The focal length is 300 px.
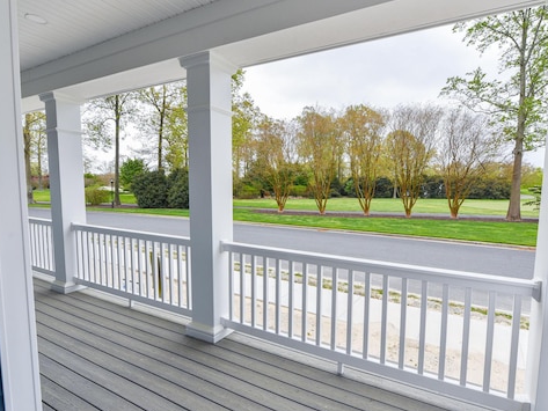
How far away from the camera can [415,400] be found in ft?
6.22

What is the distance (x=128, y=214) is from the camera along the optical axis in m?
9.23

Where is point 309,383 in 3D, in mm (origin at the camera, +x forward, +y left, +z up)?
(2107, -266, -1288)

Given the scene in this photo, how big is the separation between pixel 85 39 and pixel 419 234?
15.8 ft

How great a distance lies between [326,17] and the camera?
2.00 metres

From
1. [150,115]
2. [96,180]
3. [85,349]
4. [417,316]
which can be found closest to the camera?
[85,349]

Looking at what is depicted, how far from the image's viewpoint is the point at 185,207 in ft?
25.0

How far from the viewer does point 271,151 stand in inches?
205

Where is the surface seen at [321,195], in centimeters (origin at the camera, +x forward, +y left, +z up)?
(491, -81, 17)

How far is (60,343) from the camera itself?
2803 millimetres

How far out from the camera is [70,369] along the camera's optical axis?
94.4 inches

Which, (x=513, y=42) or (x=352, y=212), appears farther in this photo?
(x=352, y=212)

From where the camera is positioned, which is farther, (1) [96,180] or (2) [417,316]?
(1) [96,180]

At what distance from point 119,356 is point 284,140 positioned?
3928 mm

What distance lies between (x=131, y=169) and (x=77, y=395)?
7.37m

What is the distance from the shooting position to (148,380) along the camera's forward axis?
2.23m

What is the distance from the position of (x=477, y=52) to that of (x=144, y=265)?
4.35 metres

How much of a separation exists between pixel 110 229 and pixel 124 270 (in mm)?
507

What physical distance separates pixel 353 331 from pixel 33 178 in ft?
42.7

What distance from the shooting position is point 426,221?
3.98 metres

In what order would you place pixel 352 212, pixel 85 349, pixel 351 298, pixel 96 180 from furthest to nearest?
pixel 96 180 > pixel 352 212 > pixel 85 349 > pixel 351 298

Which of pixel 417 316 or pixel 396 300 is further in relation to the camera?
pixel 396 300

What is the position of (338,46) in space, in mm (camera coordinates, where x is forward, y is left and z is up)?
(2375, -531, 1276)
